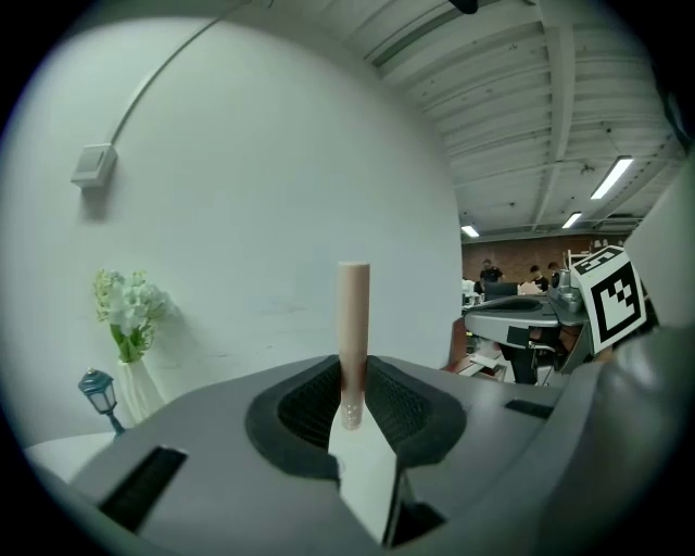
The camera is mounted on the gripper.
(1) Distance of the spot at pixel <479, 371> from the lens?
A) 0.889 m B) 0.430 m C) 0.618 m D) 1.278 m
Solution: A
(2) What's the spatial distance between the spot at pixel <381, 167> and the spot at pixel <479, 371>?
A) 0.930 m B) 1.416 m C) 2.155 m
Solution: B
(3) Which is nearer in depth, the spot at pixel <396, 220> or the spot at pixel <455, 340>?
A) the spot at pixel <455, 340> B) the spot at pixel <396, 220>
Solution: B
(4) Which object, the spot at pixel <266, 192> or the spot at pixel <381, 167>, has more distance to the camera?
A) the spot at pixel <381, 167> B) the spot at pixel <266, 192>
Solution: A
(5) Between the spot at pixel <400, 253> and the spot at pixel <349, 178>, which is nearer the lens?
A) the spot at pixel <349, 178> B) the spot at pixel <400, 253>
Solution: A
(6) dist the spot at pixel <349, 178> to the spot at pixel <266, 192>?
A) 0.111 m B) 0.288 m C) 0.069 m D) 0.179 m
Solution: B
